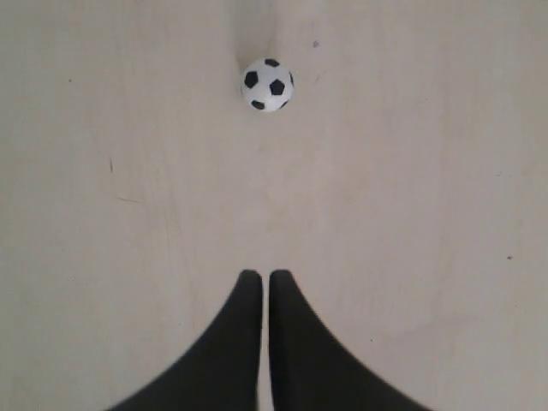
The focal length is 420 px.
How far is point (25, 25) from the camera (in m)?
0.25
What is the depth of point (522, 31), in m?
0.36
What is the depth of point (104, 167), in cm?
27.4
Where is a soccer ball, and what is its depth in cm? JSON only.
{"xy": [267, 81], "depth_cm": 26.4}
